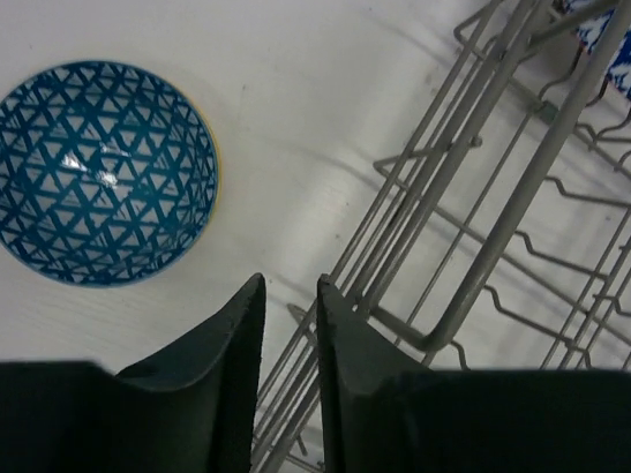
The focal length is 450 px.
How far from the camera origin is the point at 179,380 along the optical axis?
6.7 centimetres

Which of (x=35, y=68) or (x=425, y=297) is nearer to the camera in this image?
(x=35, y=68)

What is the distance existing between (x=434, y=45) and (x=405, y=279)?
0.590 ft

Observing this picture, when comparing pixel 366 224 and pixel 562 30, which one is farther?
pixel 366 224

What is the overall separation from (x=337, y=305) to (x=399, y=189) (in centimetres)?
23.3

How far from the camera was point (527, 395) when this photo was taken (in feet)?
0.110

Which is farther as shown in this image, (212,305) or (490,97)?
(212,305)

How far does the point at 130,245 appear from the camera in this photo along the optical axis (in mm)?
268

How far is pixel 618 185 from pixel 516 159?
9.8cm

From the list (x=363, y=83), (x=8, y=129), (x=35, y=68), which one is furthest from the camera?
(x=363, y=83)

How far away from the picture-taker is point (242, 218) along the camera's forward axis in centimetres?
31.8

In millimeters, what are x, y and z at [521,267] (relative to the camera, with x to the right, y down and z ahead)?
(165, 24, 360)

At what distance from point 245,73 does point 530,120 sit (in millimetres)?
227

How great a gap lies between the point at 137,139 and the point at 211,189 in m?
0.070

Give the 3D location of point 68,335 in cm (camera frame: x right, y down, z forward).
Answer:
(-16.5, 6.6, 29.8)

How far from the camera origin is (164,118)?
0.261m

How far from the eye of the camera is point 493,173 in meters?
0.355

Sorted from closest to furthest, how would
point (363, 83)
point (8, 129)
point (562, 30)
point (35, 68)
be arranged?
point (562, 30), point (8, 129), point (35, 68), point (363, 83)

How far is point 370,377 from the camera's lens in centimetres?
6.9

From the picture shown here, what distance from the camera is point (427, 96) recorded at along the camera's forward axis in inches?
13.42

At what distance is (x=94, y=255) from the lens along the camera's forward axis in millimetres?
256

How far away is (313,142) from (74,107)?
0.505 feet

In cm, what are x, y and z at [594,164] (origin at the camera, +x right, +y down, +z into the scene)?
(23.0, -6.0, 36.9)
